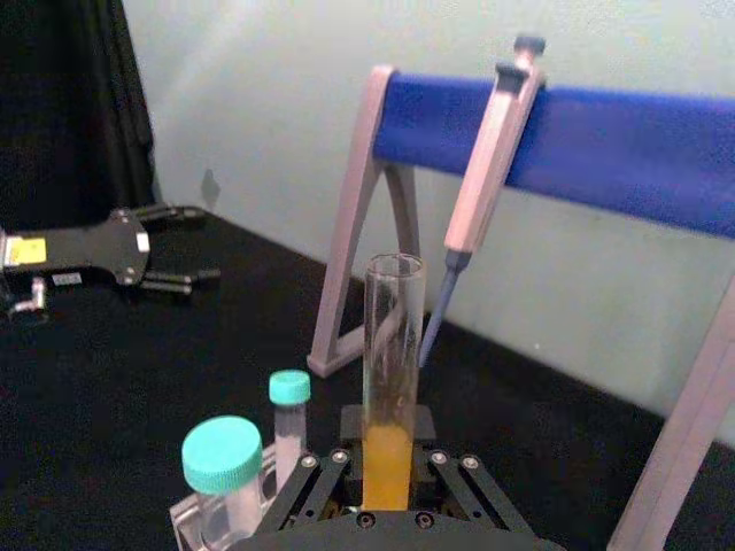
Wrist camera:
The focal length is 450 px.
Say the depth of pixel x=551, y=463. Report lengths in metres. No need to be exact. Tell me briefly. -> From the viewpoint of this photo, pixel x=551, y=463 is 0.35 metres away.
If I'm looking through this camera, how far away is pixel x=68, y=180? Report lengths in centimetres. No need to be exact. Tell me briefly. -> The depth of pixel x=68, y=180 is 86 centimetres.
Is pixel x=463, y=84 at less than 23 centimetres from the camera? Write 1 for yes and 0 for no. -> 0
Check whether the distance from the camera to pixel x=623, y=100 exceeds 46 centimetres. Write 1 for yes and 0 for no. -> 0
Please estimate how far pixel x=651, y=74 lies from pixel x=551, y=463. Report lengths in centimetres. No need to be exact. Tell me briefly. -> Pixel x=651, y=74 and pixel x=551, y=463 are 30 centimetres apart.
